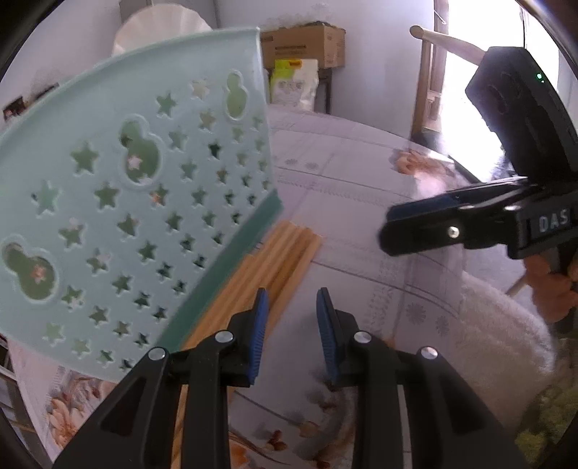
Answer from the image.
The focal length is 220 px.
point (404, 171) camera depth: 225mm
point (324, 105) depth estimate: 1345mm
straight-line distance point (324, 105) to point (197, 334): 1630mm
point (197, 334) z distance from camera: 125mm
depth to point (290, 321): 135mm
